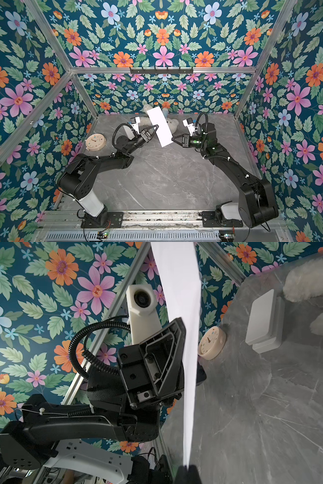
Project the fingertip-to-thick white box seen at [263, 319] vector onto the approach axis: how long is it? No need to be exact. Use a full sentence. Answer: Projected onto the approach axis, the distance from the fingertips to the thick white box seen at [263, 319] comes to 0.38m.
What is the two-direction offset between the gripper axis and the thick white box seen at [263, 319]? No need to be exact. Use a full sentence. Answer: The sideways and vertical offset from the gripper's axis to the thick white box seen at [263, 319] is 0.20m to the right and 0.03m up.
